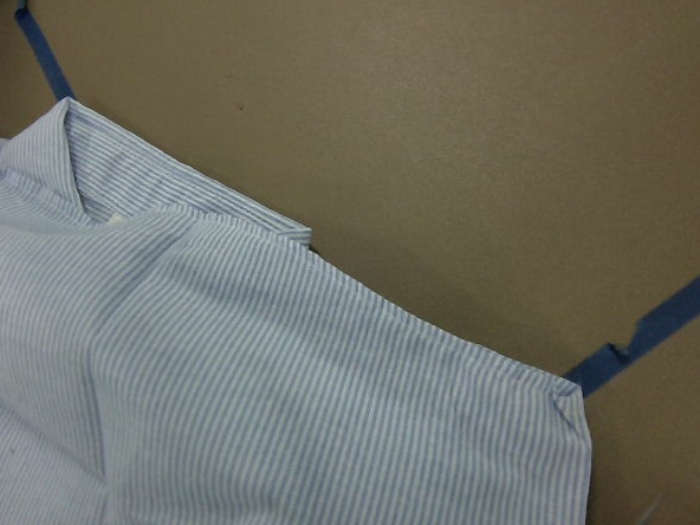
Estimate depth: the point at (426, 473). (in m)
0.173 metres.
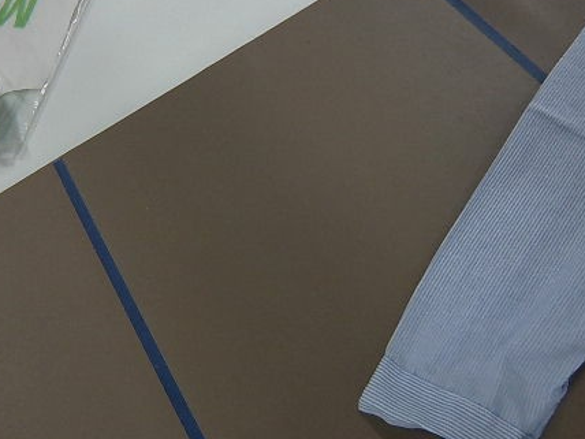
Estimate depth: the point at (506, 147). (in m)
0.521 metres.
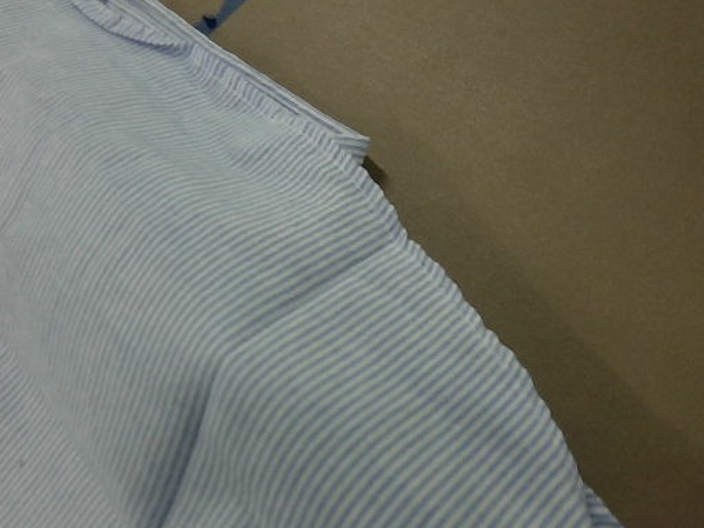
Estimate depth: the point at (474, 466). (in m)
0.143 metres.
